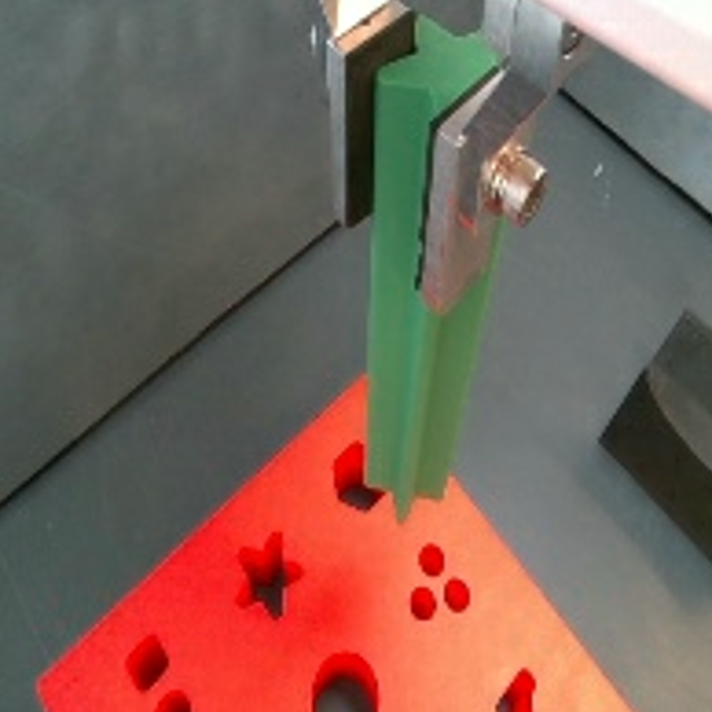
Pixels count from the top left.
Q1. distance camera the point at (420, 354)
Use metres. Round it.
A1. Roughly 0.18 m.

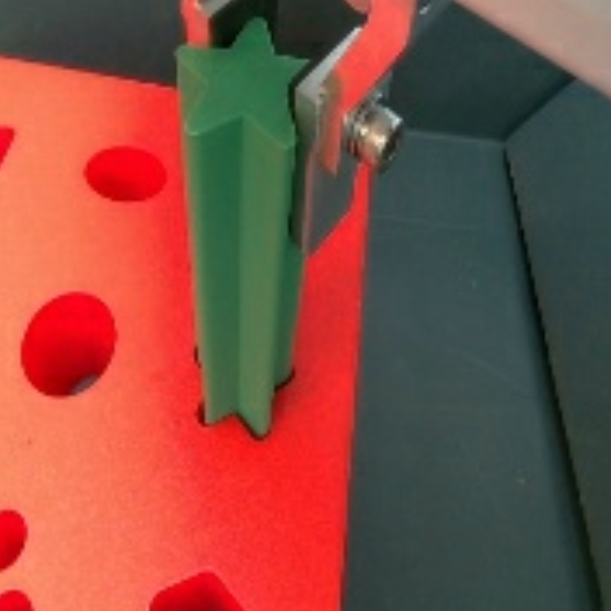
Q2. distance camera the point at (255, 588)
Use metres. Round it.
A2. Roughly 0.17 m.

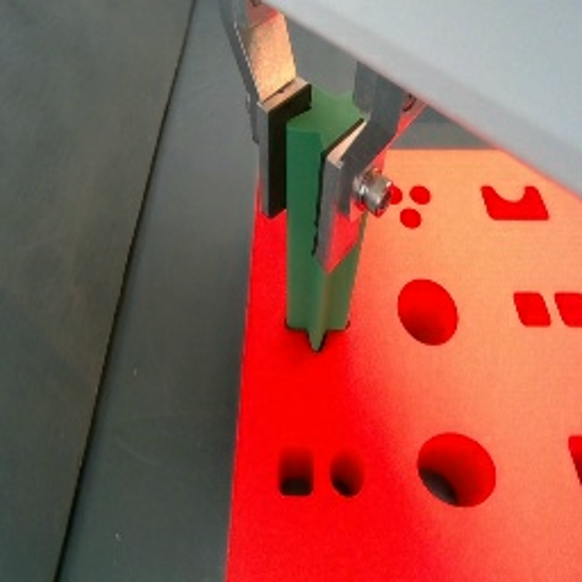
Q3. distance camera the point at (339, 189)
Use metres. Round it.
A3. Roughly 0.12 m.

